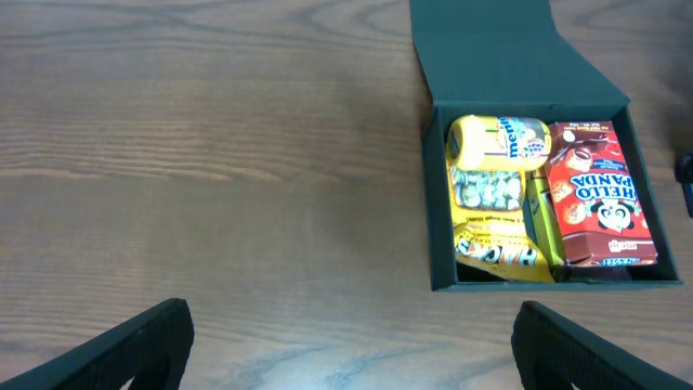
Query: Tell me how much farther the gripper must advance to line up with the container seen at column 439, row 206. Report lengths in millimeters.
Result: 244
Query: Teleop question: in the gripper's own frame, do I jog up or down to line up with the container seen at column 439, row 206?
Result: down
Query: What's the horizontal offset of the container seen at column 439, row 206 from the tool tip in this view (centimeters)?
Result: 9.0 right
